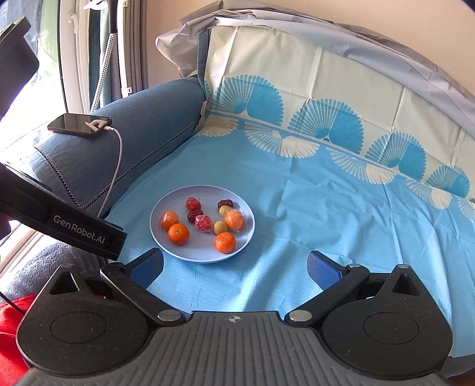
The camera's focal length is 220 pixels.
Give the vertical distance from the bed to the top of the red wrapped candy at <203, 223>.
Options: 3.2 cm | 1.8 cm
3.2 cm
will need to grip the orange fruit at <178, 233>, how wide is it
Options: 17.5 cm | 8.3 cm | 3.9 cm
3.9 cm
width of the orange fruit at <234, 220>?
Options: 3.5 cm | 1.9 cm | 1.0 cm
3.5 cm
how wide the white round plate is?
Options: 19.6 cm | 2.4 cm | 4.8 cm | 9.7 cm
19.6 cm
